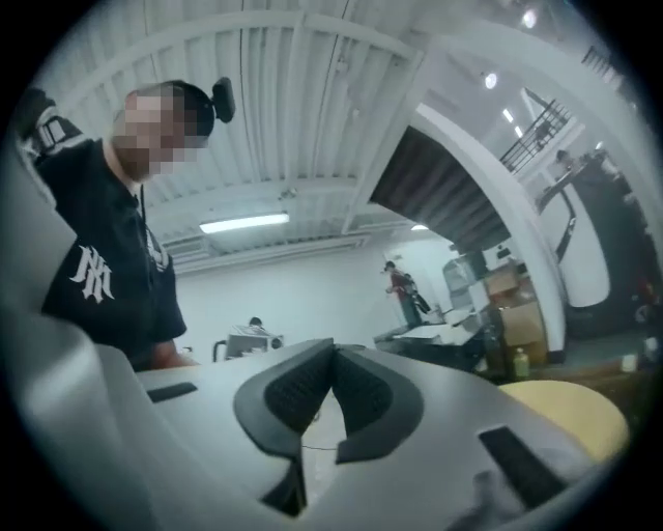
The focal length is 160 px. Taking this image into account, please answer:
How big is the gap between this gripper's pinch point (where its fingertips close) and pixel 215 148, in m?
1.973

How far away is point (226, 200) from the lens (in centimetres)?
161.0

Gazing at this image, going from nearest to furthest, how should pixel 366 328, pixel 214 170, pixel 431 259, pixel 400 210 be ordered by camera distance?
1. pixel 214 170
2. pixel 400 210
3. pixel 366 328
4. pixel 431 259

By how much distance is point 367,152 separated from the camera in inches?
65.26

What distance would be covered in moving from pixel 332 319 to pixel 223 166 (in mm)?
2874

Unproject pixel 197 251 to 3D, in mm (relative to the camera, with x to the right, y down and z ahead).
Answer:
(-2243, -211, 2148)

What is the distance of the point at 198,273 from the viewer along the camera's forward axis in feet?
8.598

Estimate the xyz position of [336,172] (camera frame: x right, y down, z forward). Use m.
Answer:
(0.057, -1.227, 1.934)

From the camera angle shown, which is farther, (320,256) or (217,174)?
(320,256)

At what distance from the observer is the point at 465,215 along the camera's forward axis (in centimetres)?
198.6

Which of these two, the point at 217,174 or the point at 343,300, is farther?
the point at 343,300

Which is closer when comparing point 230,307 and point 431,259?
point 230,307

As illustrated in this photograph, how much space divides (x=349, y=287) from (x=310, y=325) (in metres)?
1.083

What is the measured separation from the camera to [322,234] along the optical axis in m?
3.294

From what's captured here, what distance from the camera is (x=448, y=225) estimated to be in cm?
229.0

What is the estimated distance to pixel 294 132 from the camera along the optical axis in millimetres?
1266

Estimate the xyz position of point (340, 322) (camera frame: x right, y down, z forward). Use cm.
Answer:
(16.0, 110.4, 289.0)

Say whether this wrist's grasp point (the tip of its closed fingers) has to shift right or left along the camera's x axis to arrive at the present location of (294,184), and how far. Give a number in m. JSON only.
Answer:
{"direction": "left", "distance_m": 0.460}

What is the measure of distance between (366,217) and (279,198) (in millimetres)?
1641

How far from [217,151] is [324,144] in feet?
3.792

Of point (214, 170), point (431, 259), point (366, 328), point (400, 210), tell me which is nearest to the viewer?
point (214, 170)

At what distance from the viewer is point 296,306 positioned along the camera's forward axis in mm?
2847

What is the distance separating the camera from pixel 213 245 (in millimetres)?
2525

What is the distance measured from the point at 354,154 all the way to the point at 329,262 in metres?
2.124

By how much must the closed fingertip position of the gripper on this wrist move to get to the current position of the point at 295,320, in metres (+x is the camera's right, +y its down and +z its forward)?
(-0.653, 0.986, 2.634)

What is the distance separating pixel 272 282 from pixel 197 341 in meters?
1.838

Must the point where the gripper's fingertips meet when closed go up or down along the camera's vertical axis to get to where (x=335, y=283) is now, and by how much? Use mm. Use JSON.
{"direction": "down", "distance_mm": 344}
